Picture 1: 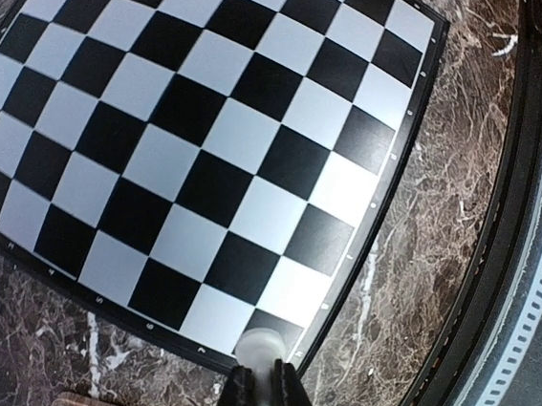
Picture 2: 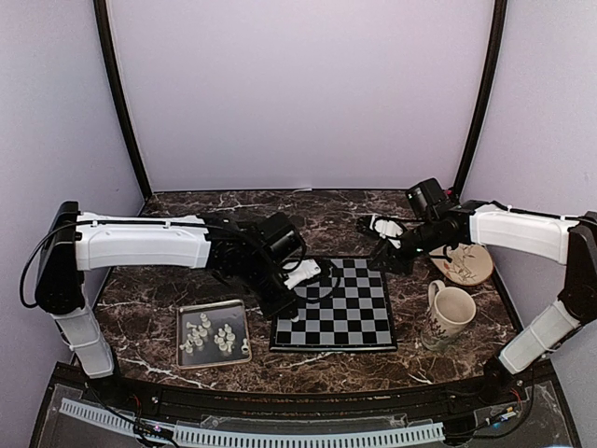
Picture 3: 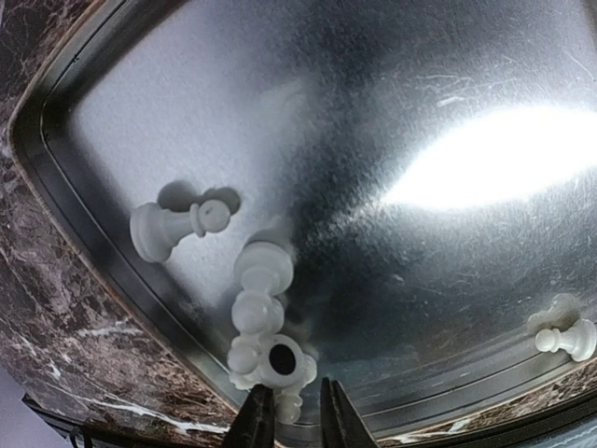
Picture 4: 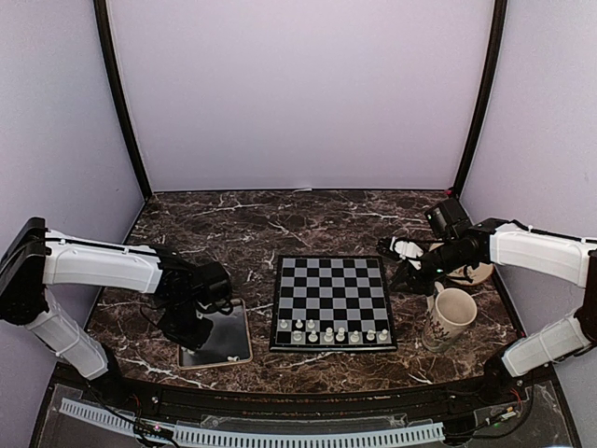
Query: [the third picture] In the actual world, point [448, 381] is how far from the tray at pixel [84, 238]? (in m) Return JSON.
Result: {"answer_m": 0.145}
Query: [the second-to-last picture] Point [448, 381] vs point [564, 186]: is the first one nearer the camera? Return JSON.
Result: {"answer": false}
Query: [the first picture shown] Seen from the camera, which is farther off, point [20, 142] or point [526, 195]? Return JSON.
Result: {"answer": "point [526, 195]"}
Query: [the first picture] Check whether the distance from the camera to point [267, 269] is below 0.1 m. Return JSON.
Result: {"answer": false}
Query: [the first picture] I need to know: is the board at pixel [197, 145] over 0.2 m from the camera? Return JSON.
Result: {"answer": false}
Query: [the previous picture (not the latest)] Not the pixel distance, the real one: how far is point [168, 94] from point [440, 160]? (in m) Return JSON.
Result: {"answer_m": 0.066}
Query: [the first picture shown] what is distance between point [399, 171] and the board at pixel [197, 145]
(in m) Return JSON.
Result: {"answer_m": 0.116}
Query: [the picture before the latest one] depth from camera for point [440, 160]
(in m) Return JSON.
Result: {"answer_m": 0.068}
